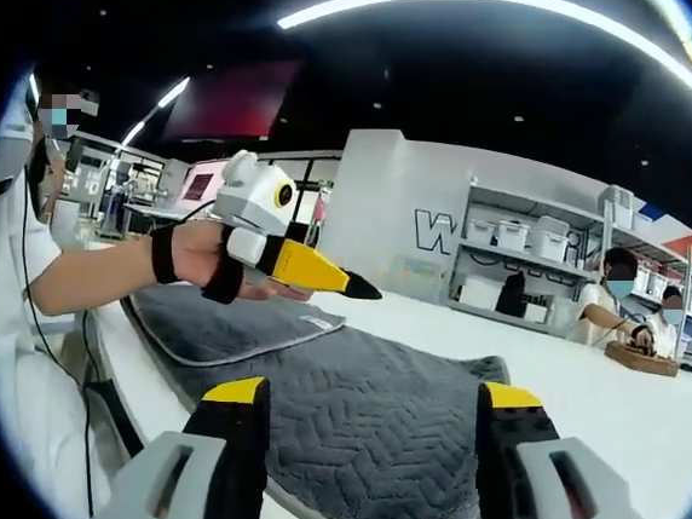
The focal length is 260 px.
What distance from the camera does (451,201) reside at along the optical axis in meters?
2.741

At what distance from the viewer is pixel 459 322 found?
77.6 centimetres

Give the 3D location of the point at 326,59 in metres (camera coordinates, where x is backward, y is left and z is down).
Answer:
(-1.995, 0.250, -2.022)

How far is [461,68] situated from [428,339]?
7.672 feet

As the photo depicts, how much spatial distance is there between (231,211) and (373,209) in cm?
280.7

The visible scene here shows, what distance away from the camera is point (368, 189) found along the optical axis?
298.5cm

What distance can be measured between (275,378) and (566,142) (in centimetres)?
314.2

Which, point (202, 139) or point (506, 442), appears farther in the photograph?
point (202, 139)

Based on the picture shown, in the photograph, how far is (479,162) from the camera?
8.583 feet

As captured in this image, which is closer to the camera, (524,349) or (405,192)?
(524,349)

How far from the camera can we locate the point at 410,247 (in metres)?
2.920

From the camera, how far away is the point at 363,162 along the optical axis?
9.991 feet

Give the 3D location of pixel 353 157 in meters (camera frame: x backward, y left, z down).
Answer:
(-3.106, -0.085, -1.310)

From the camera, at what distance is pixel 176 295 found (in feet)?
1.027

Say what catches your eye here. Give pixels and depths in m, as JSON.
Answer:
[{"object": "towel", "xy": [375, 432], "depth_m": 0.159}]

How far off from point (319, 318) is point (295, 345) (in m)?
0.127

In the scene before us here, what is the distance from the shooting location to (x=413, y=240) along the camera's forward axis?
2910 millimetres
